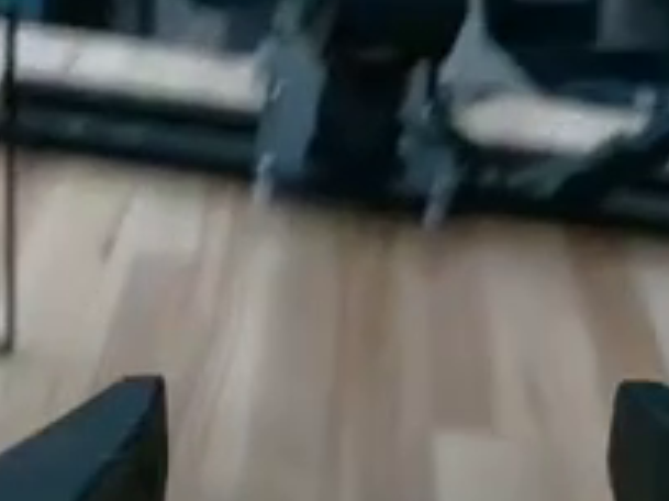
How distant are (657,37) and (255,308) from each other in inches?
12.77

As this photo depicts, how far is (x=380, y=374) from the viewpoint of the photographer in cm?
53.2

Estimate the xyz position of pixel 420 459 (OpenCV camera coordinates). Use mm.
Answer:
(39, 95, 486)

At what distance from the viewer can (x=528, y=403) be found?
1.733 feet

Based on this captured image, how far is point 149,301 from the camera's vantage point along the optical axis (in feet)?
1.818

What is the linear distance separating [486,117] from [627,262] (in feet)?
0.484

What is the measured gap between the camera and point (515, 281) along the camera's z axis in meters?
0.617

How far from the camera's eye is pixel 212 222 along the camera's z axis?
24.66 inches

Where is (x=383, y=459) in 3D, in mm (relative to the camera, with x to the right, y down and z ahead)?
(22, 94, 483)

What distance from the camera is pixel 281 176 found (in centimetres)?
64.3

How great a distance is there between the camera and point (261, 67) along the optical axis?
785 mm

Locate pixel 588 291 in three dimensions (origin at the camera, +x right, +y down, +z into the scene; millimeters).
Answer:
(146, 24, 621)

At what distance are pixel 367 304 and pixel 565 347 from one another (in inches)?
4.24

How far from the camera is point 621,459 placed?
0.105 metres

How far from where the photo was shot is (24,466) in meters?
0.082

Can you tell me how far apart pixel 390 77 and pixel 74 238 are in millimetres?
208

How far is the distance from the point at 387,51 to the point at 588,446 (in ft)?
0.845

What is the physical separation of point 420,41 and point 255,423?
0.258m
